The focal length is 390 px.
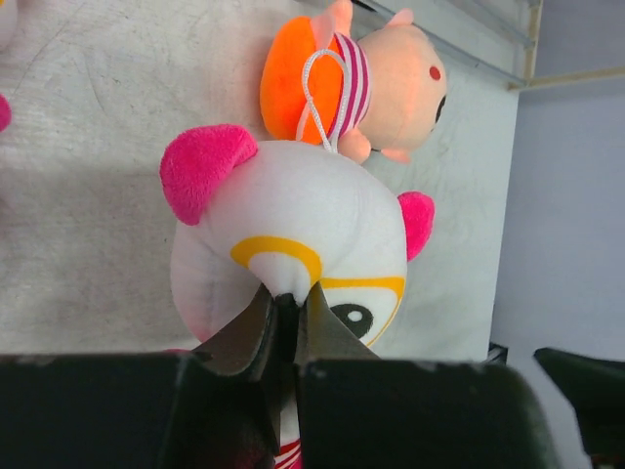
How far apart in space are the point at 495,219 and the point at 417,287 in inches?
9.19

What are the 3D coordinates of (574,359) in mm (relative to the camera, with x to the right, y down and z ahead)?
(197, 90, 284)

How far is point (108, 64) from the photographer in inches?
9.16

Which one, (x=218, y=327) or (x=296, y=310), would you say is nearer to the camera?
(x=296, y=310)

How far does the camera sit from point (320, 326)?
0.09 metres

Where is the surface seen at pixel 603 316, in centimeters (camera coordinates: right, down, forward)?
(48.3, 12.7, 62.6)

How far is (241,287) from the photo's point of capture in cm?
13.8

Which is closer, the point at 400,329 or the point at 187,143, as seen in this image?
the point at 187,143

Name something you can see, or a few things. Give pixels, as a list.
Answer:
- glasses doll (293,234)

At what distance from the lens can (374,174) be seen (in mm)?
415

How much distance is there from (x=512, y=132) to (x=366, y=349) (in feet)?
2.21

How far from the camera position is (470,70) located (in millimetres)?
515

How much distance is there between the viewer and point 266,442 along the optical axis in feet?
0.23

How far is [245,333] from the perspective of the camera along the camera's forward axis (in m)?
0.09

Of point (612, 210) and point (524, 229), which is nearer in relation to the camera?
point (612, 210)

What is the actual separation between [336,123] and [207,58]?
0.10 m

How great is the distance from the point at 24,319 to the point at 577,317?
2.505ft

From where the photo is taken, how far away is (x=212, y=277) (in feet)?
0.46
